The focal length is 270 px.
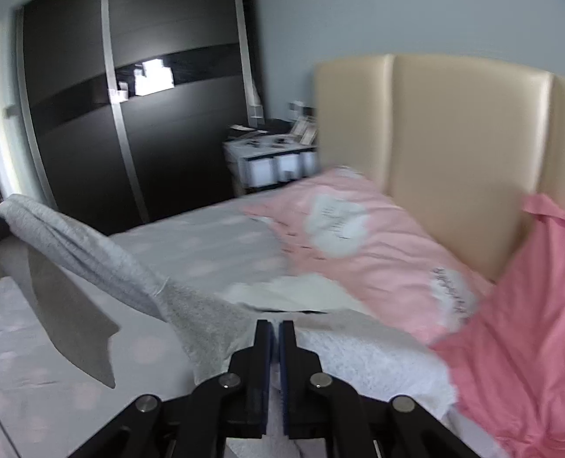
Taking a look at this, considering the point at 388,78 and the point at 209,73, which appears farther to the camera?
the point at 209,73

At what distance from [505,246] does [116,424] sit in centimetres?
62.9

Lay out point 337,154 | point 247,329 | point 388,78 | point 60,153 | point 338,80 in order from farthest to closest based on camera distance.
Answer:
point 60,153
point 337,154
point 338,80
point 388,78
point 247,329

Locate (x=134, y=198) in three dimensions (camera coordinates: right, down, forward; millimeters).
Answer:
(-1053, -241, 1698)

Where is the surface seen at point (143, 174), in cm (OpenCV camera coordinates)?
(-95.6, -39.7, 166.1)

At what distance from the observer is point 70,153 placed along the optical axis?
1356mm

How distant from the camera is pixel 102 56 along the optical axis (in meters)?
1.17

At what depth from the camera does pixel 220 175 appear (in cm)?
186.5

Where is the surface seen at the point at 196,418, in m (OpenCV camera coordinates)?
(-0.022, 0.048, 0.053)

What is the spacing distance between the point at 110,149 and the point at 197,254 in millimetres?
1331

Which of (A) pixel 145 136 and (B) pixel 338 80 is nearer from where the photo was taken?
(B) pixel 338 80

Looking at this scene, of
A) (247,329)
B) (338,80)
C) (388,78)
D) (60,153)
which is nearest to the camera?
(247,329)

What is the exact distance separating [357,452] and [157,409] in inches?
2.11

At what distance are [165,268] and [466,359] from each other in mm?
746

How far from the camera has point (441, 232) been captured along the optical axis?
1.964 feet

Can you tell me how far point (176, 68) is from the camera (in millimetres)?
1423

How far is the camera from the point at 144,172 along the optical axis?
5.431 feet

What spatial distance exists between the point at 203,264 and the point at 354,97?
0.70 m

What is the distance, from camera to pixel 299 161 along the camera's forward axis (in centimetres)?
121.9

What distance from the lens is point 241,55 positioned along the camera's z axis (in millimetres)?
1524

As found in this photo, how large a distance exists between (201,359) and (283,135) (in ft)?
4.61

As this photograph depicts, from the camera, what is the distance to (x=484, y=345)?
32.4cm
